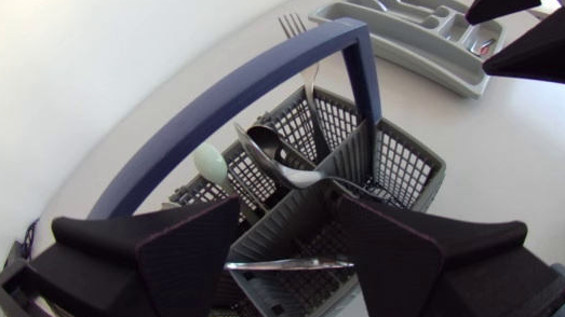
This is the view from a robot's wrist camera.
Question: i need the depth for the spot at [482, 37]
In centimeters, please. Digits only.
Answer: 33.7

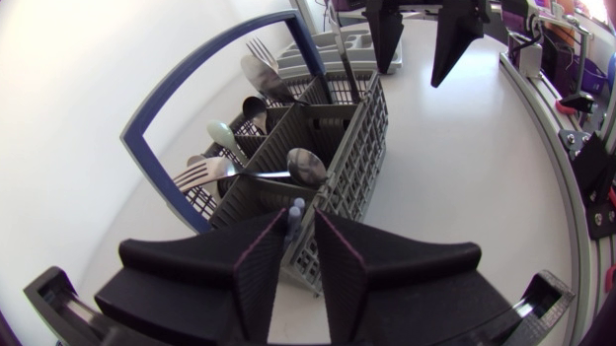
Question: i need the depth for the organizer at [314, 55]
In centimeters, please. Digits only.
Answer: 23.4

